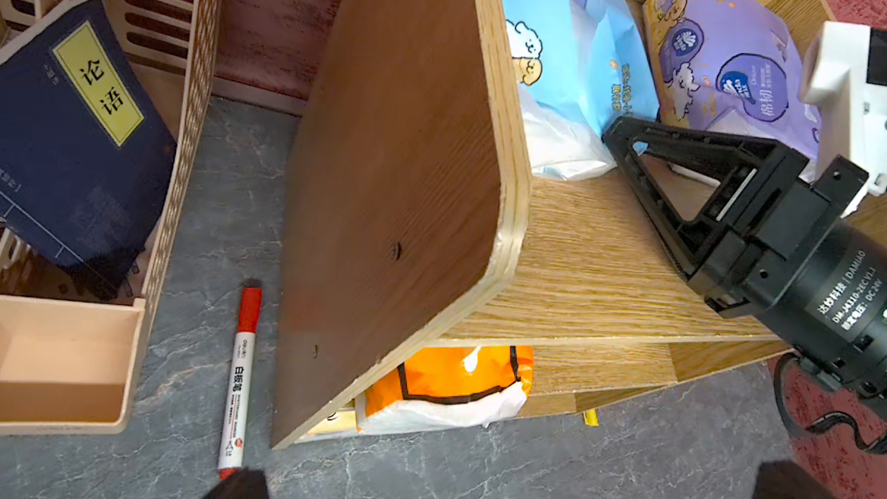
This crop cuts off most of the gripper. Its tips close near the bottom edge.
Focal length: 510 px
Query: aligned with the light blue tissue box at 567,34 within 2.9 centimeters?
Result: no
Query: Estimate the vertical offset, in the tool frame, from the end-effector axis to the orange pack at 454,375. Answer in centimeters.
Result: down 12.1 centimeters
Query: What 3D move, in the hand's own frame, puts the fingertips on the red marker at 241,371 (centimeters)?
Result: left 22.7 centimeters, down 22.4 centimeters, forward 25.9 centimeters
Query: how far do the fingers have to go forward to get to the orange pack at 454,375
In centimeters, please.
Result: 15.1 centimeters
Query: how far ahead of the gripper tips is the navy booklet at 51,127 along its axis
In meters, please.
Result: 0.258 meters
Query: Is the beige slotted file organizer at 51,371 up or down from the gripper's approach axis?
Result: down
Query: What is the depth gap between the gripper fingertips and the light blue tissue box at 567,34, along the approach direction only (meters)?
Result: 0.195 meters
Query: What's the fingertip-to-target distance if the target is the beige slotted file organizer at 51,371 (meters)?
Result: 0.442 meters
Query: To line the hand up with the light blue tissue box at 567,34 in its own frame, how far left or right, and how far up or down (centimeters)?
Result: right 2.6 centimeters, up 4.3 centimeters
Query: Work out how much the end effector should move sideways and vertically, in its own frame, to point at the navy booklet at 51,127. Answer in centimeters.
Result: left 30.3 centimeters, down 2.3 centimeters
